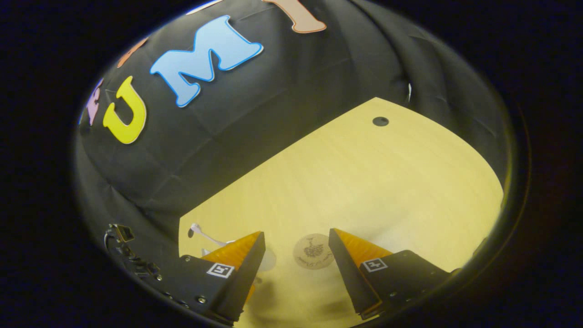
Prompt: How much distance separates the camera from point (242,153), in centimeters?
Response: ~49.9cm

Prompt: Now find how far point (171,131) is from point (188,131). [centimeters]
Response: ~7.2cm

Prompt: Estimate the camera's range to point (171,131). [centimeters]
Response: ~37.3cm

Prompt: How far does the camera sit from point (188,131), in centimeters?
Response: ~39.4cm

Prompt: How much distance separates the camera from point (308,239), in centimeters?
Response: ~27.1cm

